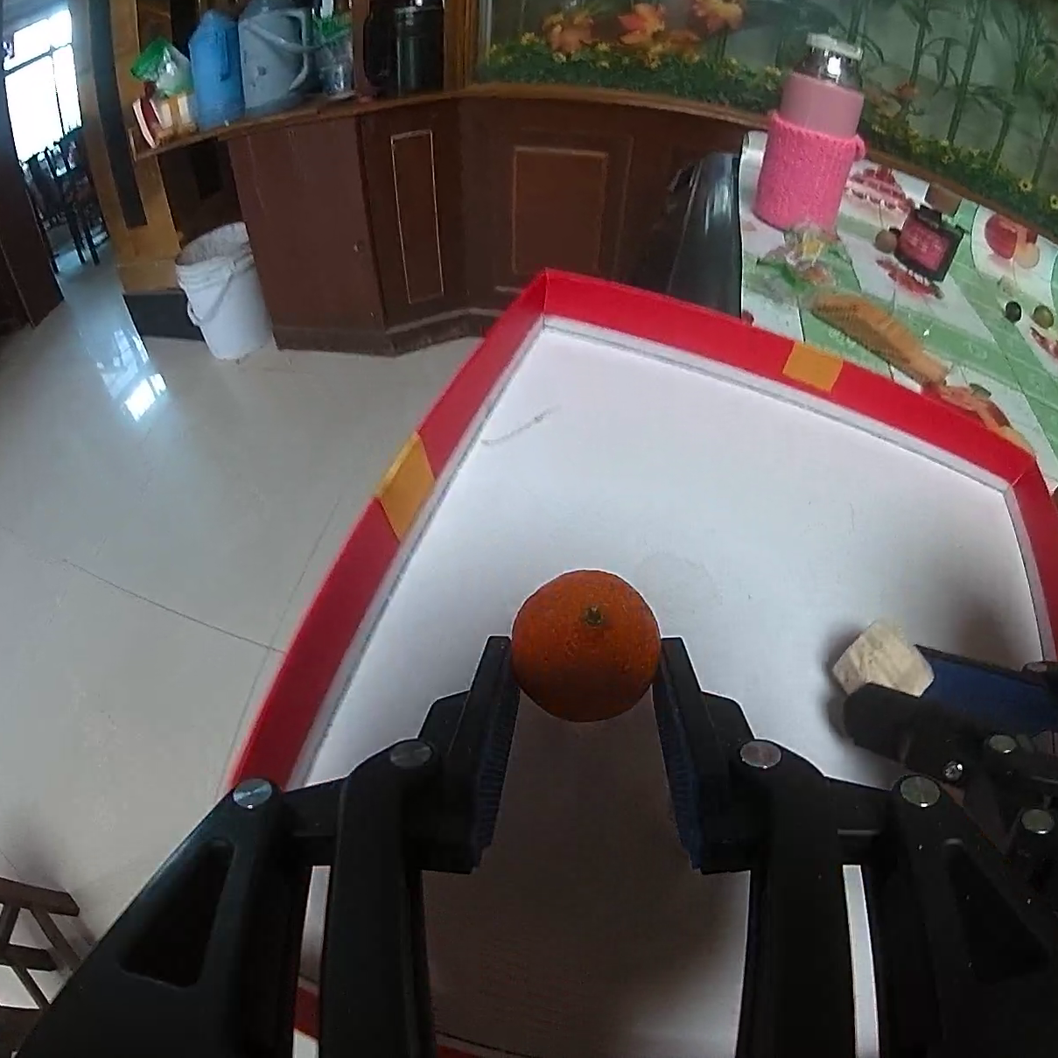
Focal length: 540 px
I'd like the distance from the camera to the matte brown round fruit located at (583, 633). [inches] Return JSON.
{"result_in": 4.1}
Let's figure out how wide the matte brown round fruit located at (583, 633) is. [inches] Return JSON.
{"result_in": 1.2}
